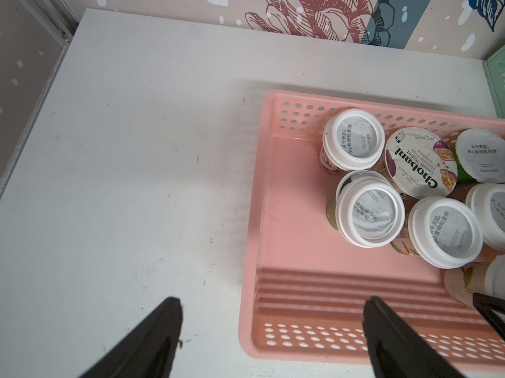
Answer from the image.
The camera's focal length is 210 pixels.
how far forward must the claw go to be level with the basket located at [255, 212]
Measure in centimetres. 11.2 cm forward.
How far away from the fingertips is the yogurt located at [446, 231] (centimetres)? Close to 22.8 cm.
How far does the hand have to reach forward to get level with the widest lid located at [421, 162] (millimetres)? That'd be 191 mm.
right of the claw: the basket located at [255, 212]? No
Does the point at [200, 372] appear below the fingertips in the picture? Yes.
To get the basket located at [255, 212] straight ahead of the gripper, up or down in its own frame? Shift down.
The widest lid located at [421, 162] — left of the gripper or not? No
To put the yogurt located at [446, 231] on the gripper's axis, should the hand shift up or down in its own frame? You'd move down.
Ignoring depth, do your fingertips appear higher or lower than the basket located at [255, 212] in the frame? In the frame, the fingertips appear lower than the basket located at [255, 212].
